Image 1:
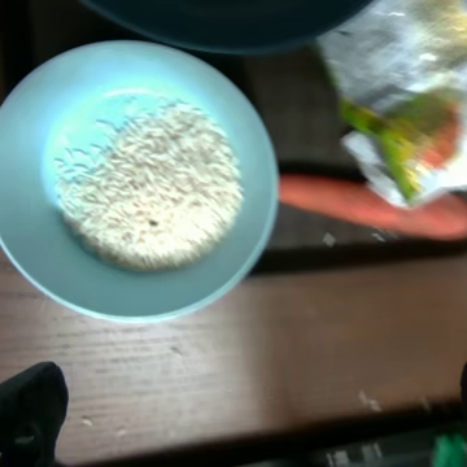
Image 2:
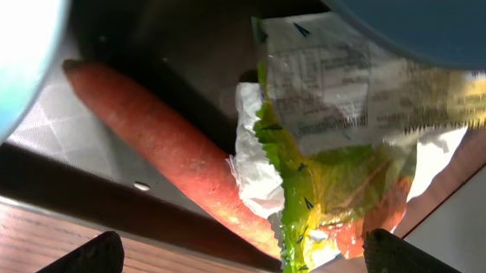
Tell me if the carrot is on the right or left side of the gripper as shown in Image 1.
right
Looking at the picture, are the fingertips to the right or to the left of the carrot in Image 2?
right
